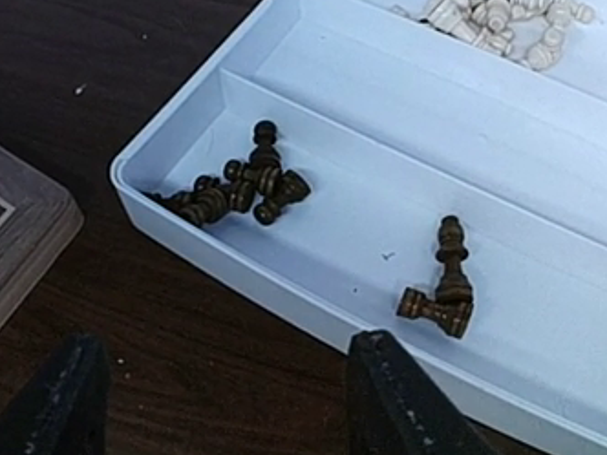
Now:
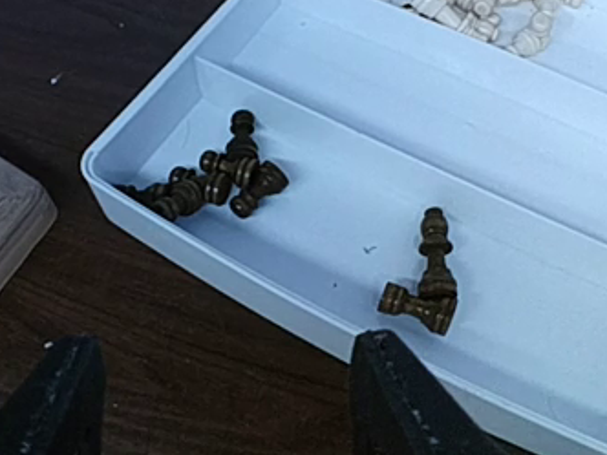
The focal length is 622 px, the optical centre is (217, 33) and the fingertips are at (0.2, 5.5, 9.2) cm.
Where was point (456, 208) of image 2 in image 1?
[471, 216]
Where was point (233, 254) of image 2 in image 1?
[259, 260]
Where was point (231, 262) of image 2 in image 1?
[258, 267]
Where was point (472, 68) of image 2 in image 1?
[487, 81]
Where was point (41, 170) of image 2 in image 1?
[68, 178]
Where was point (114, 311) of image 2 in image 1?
[139, 315]
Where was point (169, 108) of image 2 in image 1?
[194, 119]
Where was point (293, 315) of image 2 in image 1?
[316, 318]
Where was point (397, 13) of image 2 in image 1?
[414, 28]
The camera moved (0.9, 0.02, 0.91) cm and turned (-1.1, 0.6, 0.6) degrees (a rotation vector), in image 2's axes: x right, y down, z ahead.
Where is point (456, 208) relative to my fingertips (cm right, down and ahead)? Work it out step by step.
Match in image 1: (471, 216)
Lens distortion: too large to triangulate
Depth: about 25.4 cm
Right of the camera: about 10.6 cm
Down from the camera: about 7.7 cm
From the fingertips = (right, down, depth) - fingertips = (10.6, 7.7, 25.4) - (0.2, 5.5, 9.2) = (10.4, 2.2, 16.2) cm
Between the fingers? no
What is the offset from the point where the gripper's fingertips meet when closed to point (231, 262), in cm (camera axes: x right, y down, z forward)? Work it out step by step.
Match in image 1: (258, 267)
Lens distortion: significant, but it mostly cancels in the depth
Without the rotation = (258, 267) rotated by (1.1, -0.6, -0.6) degrees = (254, 253)
Parallax in x = 254 - 231 = 23 px
Pixels from centre = 254 - 217 = 37 px
Depth = (focal length * move right - pixels from centre * move ahead) / parallax = (622 * 0.9 - 37 * 0.91) / 23 = (559.8 - 33.67) / 23 = 526.13 / 23 = 22.9 cm
Right of the camera: about 0.5 cm
Down from the camera: about 8.8 cm
From the fingertips = (right, down, depth) - fingertips = (0.5, 8.8, 22.9) - (0.2, 5.5, 9.2) = (0.3, 3.3, 13.7) cm
Between the fingers? no
